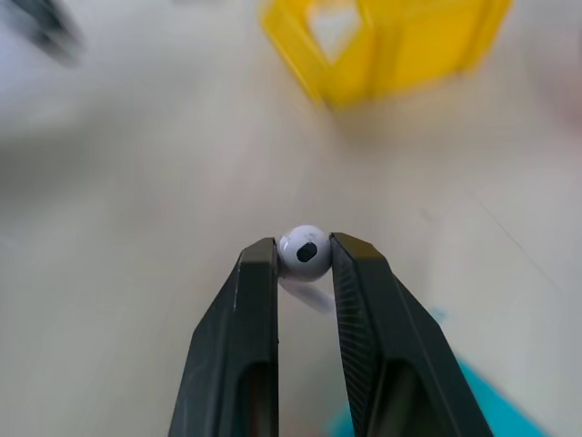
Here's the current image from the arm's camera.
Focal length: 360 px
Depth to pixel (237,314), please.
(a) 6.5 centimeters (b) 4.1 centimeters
a

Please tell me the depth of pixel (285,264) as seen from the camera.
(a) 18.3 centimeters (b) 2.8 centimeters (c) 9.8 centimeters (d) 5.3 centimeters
c

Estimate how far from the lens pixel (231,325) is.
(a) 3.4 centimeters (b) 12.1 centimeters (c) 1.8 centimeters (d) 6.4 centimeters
d

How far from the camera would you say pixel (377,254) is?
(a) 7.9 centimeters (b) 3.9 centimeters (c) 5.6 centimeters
a

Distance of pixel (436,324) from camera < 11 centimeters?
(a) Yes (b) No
a

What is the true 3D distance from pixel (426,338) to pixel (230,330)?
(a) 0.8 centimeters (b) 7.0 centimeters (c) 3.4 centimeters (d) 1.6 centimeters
c

